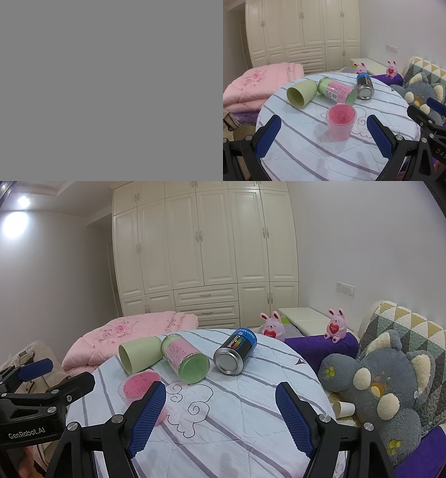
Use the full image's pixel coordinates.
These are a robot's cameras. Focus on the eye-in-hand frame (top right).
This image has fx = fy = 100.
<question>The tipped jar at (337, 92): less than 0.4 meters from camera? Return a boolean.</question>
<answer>true</answer>
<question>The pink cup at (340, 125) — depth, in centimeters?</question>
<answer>The camera is separated from the pink cup at (340, 125) by 19.1 centimeters.</answer>
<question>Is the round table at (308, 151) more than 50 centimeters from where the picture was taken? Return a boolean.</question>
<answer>false</answer>
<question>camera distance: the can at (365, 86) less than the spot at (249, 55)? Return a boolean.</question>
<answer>true</answer>
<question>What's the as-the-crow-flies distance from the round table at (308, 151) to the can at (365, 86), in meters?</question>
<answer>The Euclidean distance from the round table at (308, 151) to the can at (365, 86) measures 0.263 meters.</answer>
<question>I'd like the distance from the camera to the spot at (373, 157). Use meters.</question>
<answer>Looking through the camera, the spot at (373, 157) is about 0.178 meters away.</answer>
